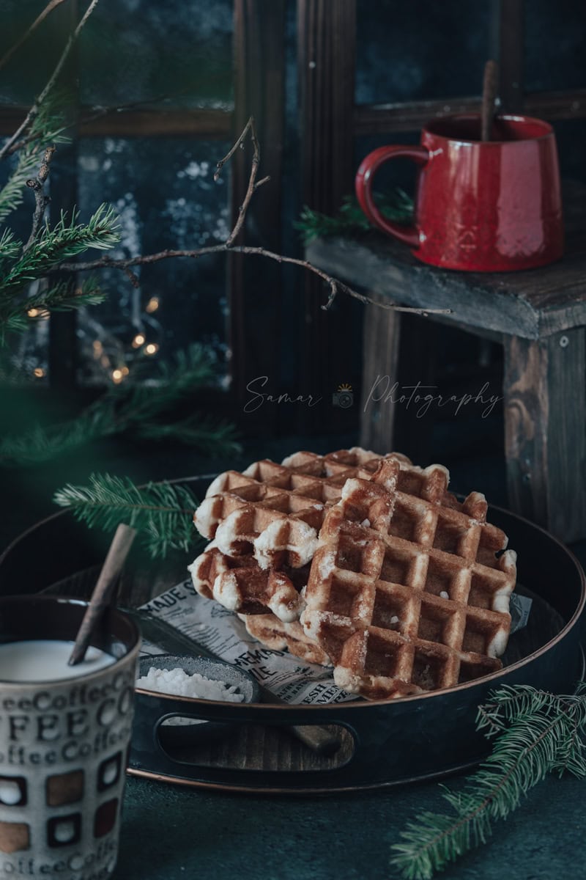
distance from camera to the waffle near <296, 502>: 0.834 m
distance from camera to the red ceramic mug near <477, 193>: 0.895 m
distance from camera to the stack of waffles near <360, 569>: 0.792 m
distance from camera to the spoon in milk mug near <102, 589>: 0.674 m
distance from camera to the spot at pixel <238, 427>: 1.143 m
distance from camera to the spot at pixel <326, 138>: 1.076 m
